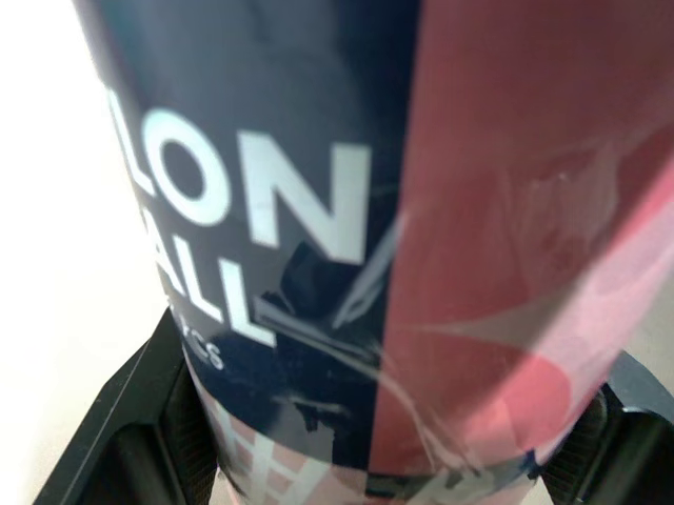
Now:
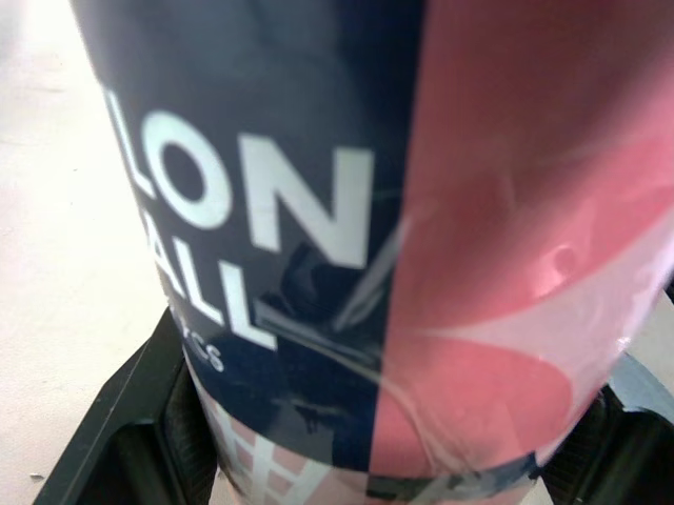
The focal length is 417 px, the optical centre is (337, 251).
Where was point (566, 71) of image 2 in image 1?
on the gripper
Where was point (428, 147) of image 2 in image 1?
moved
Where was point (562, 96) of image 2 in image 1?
on the gripper
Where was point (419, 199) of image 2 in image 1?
moved
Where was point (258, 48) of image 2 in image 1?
on the gripper
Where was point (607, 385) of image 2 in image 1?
on the gripper
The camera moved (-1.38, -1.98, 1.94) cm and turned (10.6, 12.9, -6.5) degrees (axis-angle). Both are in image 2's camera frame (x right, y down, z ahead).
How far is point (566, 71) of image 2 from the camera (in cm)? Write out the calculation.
In image 1: it moves with the camera, so can't triangulate
Estimated depth ≈ 3.4 cm
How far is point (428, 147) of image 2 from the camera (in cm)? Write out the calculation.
In image 1: it moved, so can't triangulate
Estimated depth ≈ 3.6 cm
